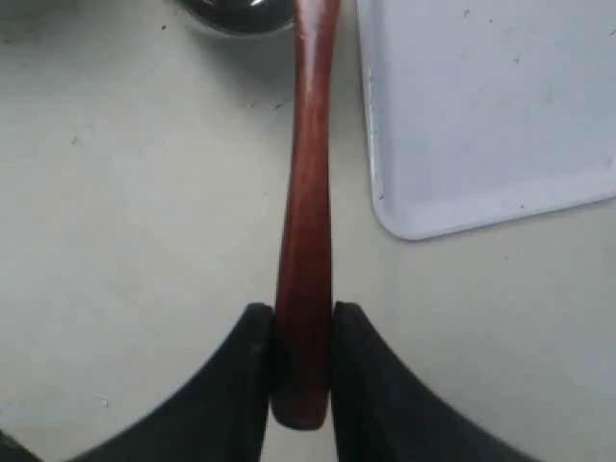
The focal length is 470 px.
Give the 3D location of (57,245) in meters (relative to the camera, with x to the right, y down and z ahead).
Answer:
(-0.134, 0.019, 0.256)

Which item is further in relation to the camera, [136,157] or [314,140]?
[136,157]

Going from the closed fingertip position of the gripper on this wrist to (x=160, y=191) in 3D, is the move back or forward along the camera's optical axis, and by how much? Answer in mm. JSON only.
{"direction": "forward", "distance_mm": 138}

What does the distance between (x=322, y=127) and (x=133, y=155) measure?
0.560 feet

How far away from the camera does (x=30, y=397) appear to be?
0.938 feet

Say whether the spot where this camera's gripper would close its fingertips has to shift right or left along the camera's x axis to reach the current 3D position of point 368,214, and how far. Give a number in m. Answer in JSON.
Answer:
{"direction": "right", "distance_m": 0.039}

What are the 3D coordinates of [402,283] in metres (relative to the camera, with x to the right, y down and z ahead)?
(0.065, 0.049, 0.319)

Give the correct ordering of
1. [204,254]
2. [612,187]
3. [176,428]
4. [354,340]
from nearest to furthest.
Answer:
[176,428], [354,340], [204,254], [612,187]

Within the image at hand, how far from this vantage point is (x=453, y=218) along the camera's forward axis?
0.991 ft

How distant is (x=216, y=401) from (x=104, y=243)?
0.211m

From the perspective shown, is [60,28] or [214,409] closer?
[214,409]

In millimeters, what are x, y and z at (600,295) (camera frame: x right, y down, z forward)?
(225, 64, 367)

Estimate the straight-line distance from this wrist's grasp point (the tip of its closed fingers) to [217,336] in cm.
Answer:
19.5

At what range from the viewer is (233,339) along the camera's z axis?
0.314 ft

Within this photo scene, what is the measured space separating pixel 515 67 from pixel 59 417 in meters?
0.347

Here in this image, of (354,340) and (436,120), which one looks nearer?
(354,340)

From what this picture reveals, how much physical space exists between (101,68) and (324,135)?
169 mm

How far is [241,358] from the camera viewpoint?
88mm

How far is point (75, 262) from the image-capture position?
262 millimetres

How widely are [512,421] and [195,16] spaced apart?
0.395 meters

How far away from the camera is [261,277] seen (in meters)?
0.292

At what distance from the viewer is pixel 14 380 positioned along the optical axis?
0.280 metres

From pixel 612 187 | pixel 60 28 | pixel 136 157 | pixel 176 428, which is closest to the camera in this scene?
pixel 176 428

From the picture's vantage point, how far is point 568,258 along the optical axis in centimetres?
34.6

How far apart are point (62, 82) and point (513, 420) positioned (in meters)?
0.408

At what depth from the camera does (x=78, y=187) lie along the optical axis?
0.248m

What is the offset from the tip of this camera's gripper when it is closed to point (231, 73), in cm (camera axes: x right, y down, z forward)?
(-3.8, -10.3, 12.6)
